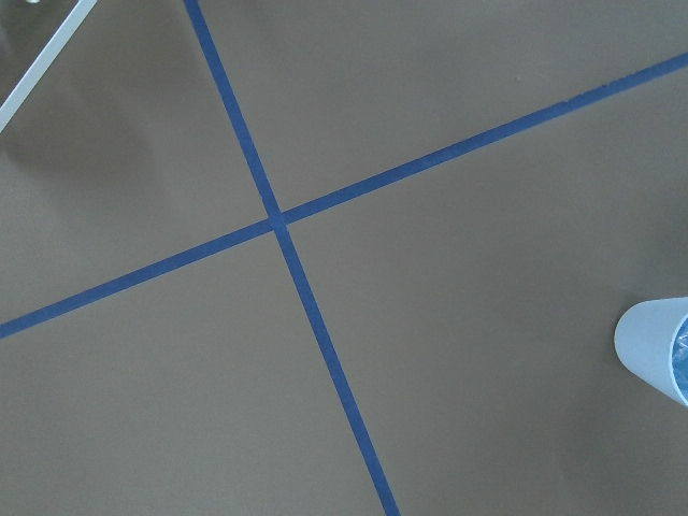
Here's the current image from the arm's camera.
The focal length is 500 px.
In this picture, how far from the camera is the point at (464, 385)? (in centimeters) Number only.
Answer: 37.3
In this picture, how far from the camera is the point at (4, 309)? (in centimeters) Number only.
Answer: 37.4
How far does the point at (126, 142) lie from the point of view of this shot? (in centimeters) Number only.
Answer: 37.4
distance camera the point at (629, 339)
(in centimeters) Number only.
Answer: 34.9
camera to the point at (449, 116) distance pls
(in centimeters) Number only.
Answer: 37.4
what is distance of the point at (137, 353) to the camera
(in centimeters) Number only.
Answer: 37.4
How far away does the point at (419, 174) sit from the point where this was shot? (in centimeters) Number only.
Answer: 37.4
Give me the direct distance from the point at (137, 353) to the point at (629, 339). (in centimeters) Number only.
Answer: 35.5
